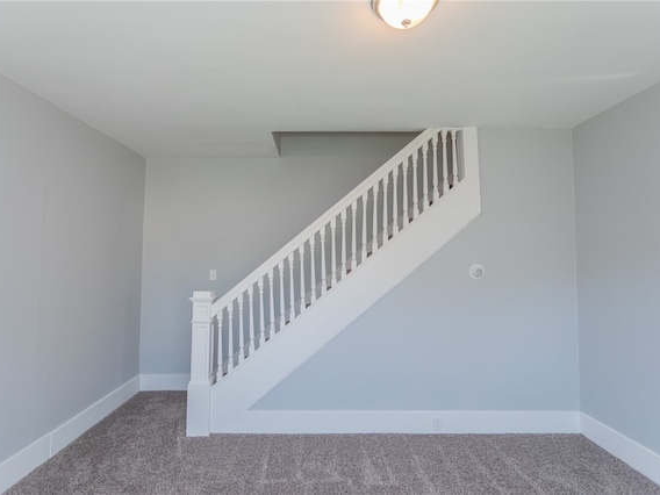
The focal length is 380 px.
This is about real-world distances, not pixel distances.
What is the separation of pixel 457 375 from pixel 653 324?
1.31 metres

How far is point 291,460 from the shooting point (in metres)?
2.57

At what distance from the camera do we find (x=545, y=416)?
304 cm

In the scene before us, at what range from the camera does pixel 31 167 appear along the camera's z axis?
7.85 ft

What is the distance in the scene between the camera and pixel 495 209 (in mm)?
3118

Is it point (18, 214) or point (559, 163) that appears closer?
point (18, 214)

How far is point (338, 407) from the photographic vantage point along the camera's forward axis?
3046 millimetres

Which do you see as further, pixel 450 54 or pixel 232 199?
pixel 232 199

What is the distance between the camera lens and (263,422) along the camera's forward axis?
2998 mm

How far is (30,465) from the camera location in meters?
2.35

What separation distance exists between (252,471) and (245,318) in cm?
156

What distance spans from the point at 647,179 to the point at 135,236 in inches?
166

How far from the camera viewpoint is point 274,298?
151 inches

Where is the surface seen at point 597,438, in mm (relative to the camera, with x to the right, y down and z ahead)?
(1973, 1411, 2853)

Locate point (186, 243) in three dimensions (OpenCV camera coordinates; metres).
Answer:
(-1.53, -0.04, 3.98)

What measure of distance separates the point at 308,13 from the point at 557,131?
247 cm

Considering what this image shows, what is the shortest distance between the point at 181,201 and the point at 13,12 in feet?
8.01

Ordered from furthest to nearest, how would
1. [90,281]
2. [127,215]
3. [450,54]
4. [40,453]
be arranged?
[127,215]
[90,281]
[40,453]
[450,54]

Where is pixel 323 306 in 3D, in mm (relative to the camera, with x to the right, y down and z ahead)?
(-54, 470, 3031)

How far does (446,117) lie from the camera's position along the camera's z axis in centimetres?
292

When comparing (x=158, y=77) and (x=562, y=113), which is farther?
(x=562, y=113)

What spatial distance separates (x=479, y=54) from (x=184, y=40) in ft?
4.92

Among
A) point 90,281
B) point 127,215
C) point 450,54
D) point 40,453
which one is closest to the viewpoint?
point 450,54
